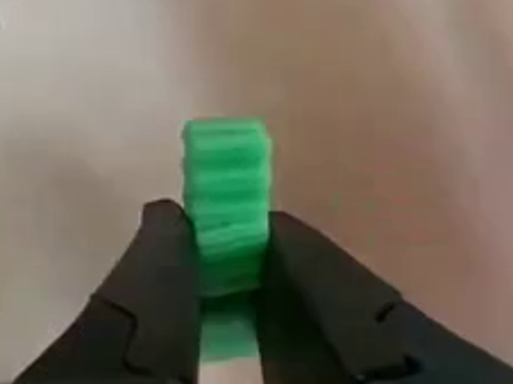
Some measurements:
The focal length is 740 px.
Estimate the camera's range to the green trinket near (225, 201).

About 0.096 meters

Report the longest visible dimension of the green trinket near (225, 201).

About 0.031 meters

